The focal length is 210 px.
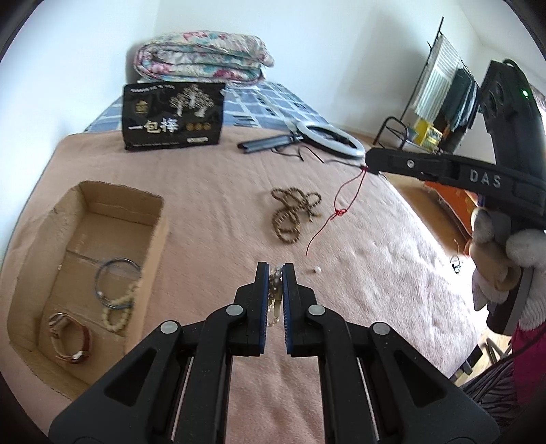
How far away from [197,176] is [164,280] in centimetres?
21.7

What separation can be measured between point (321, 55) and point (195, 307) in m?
1.860

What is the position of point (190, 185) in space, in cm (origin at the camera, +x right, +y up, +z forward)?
(-14.9, 5.3, 35.6)

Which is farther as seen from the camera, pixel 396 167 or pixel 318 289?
pixel 318 289

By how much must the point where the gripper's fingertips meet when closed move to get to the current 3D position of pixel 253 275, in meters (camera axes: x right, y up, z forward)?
(-0.026, -0.043, 0.137)

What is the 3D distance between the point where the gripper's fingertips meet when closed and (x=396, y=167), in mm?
112

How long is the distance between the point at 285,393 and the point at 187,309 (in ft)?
0.483

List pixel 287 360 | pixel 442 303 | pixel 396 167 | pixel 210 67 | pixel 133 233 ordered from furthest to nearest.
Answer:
pixel 210 67, pixel 442 303, pixel 133 233, pixel 287 360, pixel 396 167

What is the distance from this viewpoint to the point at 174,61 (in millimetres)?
754

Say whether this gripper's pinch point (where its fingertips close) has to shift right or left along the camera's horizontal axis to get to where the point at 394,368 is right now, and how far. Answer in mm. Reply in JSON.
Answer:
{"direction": "right", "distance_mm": 38}

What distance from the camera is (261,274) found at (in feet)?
0.346

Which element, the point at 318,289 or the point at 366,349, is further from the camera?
the point at 318,289

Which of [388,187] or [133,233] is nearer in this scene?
[133,233]

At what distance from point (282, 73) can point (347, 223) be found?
4.941 ft

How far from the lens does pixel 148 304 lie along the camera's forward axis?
198 millimetres

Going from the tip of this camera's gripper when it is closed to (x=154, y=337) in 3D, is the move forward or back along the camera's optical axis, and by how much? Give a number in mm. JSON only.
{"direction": "back", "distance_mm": 73}

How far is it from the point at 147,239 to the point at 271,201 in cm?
22.0

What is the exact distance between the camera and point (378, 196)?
19.70 inches

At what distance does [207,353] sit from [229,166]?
40.3cm

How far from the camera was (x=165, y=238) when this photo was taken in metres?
0.254

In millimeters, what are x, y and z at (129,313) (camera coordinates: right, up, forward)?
(-163, -110, 178)

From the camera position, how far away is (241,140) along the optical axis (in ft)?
1.677

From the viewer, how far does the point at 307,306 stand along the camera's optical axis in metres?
0.083

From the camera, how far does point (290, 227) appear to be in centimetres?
34.6

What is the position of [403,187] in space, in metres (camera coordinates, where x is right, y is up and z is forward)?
(1.008, 0.215, 1.405)

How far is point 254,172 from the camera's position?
0.432 metres

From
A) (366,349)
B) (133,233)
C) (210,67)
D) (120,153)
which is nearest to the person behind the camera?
(366,349)
